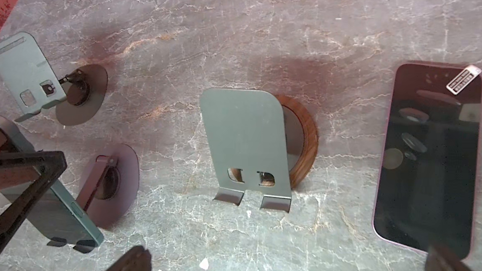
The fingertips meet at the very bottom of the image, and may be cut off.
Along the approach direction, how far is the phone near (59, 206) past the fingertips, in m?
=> 0.119 m
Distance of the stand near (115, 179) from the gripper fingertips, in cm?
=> 29.5 cm
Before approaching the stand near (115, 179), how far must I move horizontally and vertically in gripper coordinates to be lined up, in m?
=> 0.185 m to the left, 0.130 m down
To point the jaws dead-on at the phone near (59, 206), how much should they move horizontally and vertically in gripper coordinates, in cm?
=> 18.8 cm to the left, 9.7 cm down
